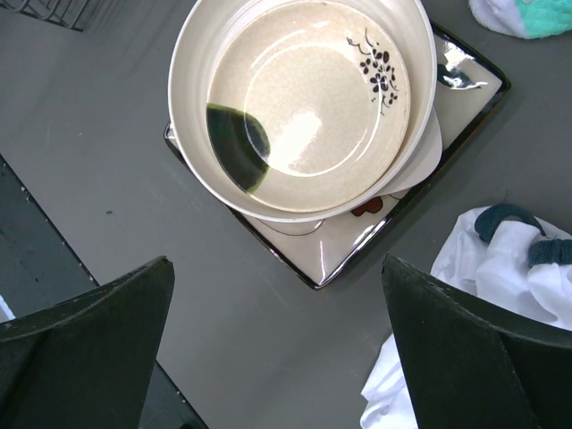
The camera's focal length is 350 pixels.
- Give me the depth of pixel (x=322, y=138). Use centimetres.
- Approximately 26cm
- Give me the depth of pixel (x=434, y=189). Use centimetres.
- Approximately 27cm
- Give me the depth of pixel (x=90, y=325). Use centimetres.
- Approximately 8cm
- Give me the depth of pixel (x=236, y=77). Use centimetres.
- Approximately 27cm
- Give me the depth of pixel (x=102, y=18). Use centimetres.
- Approximately 38cm
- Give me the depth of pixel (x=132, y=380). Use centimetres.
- Approximately 11cm
